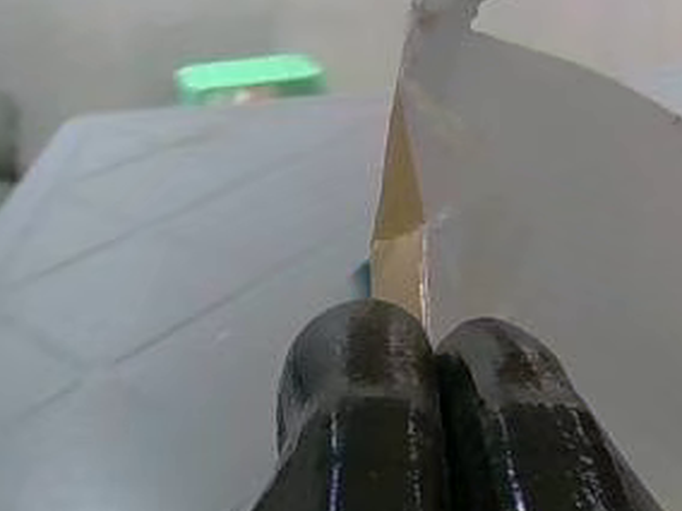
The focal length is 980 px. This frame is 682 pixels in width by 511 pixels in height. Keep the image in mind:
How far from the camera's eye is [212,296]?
18.42 inches

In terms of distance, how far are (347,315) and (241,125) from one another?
0.758m

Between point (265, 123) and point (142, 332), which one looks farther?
point (265, 123)

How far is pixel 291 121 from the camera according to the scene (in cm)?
83.4

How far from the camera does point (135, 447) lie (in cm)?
34.6

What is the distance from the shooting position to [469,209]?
0.131 meters

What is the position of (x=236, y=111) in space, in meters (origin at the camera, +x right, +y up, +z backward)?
(-0.093, 0.128, -0.873)

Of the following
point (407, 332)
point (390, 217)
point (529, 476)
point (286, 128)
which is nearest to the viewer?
point (529, 476)

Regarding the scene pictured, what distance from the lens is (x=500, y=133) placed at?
143 mm

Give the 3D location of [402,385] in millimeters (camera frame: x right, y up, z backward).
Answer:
(5, -11, -80)

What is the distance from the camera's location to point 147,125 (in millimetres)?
861

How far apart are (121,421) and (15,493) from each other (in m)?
0.050

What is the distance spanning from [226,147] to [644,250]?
0.655 meters

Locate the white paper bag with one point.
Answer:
(659, 353)

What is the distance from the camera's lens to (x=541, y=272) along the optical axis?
0.442 feet

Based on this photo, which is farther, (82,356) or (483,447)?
(82,356)

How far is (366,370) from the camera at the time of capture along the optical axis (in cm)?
8.2
